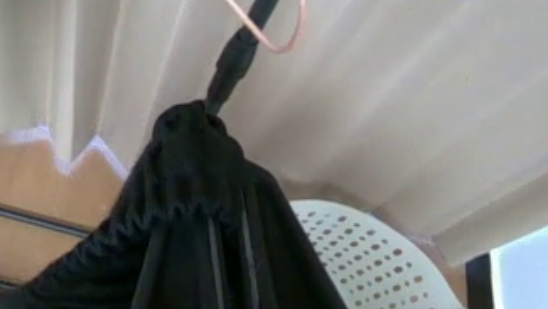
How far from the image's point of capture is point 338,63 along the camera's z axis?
984mm

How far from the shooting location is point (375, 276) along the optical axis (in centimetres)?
126.4

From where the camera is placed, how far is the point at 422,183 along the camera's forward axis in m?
1.290

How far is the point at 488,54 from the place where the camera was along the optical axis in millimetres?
938

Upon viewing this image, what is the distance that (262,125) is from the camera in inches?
44.82

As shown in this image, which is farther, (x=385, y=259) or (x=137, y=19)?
(x=385, y=259)

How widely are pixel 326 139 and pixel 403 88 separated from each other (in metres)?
0.205

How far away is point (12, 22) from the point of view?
0.941m

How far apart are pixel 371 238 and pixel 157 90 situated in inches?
21.54

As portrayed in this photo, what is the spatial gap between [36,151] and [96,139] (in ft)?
0.498

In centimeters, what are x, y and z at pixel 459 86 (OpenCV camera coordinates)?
(30.8, -11.1, 100.3)

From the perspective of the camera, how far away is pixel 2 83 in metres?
1.074

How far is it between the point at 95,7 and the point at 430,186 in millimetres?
821

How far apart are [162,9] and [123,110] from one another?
334 millimetres

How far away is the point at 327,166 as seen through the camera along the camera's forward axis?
1.252 metres

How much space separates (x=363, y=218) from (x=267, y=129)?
0.884 feet

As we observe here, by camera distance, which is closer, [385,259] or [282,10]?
[282,10]

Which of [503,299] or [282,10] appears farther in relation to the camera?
[503,299]

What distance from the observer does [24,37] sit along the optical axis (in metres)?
0.980

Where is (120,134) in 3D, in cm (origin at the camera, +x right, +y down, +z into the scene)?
(-35.0, -4.7, 124.0)

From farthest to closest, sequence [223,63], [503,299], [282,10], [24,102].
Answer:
[503,299], [24,102], [282,10], [223,63]

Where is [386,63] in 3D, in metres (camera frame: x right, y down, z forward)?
(0.182, -0.147, 0.962)

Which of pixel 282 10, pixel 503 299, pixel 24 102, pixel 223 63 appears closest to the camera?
pixel 223 63
